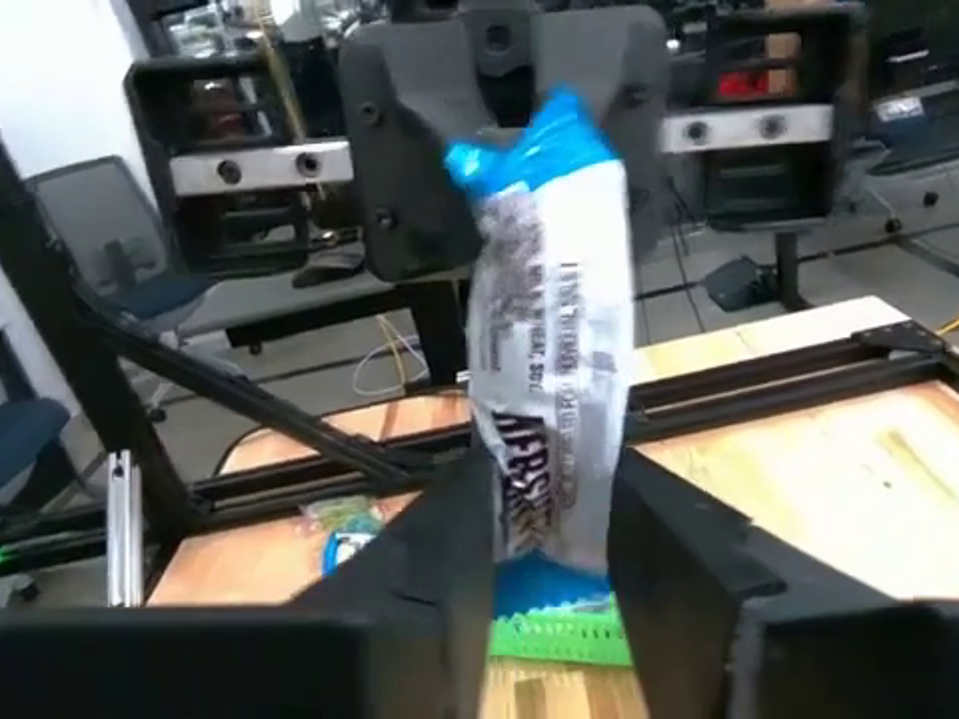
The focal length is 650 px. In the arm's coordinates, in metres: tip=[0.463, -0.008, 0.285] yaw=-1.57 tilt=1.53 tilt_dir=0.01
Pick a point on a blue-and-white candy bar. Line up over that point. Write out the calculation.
Blue-and-white candy bar: at (540, 380)
Spot straight below the gripper: (556, 468)
Gap right in the picture ~ 0.001 m
Gap up in the picture ~ -0.005 m (measured in the arm's xy plane; from this camera angle, the point appears above the landing spot)
Picture right, in the arm's axes = (cos(yaw), sin(yaw)) = (cos(-1.57), sin(-1.57)) = (0.001, -1.000)
Picture up, in the arm's axes = (-sin(yaw), cos(yaw)) = (1.000, 0.001)
Move = gap right * picture right + gap up * picture up = 0.001 * (0.001, -1.000) + (-0.005) * (1.000, 0.001) = (-0.005, -0.001) m
Goal = tip + move = (0.463, -0.008) + (-0.005, -0.001) = (0.458, -0.009) m
Distance to move = sqrt((-0.005)**2 + (-0.001)**2) = 0.005 m
Lined up before the move (within 0.02 m)? 0.005 < 0.02, so yes
